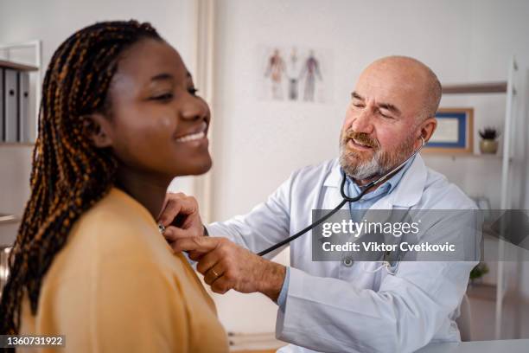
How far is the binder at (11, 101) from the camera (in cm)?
213.5
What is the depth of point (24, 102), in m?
2.19
